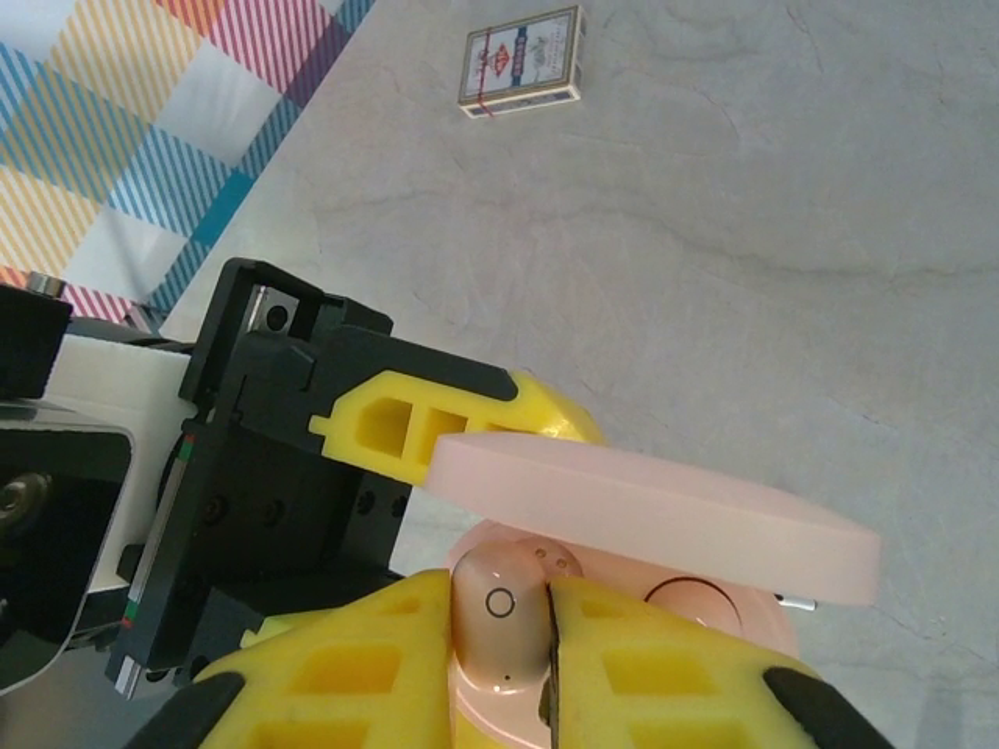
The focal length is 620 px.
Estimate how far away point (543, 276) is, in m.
0.410
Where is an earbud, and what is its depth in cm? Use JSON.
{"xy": [501, 612], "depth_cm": 8.2}
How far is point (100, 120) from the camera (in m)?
0.509
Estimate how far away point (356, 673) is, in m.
0.071
